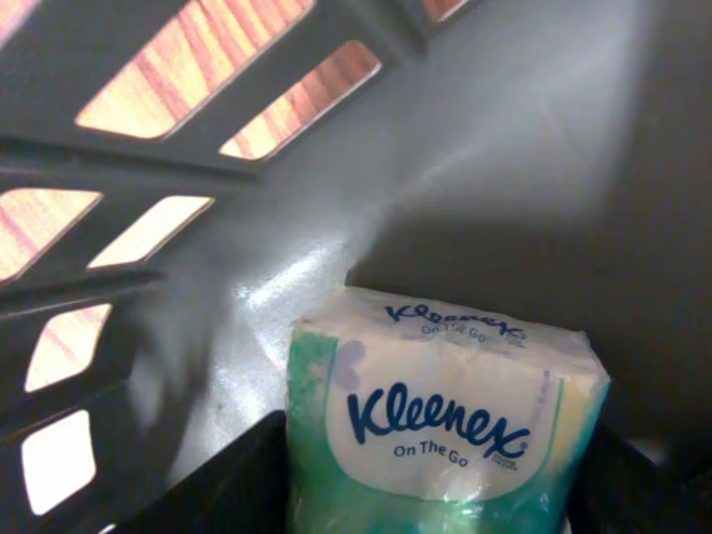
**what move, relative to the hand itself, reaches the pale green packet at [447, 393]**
0.004 meters right; 0.024 meters up; 0.015 meters back

